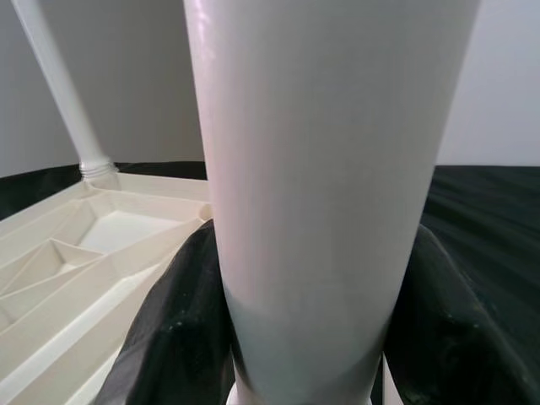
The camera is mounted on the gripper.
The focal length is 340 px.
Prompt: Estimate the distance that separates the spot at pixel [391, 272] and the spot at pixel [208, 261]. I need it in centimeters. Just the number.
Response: 3.2

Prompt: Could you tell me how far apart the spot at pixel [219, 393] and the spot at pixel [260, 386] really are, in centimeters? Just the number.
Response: 0.9

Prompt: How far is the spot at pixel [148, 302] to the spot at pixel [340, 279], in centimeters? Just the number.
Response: 3.4

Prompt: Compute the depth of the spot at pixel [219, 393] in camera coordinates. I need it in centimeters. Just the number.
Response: 6.3

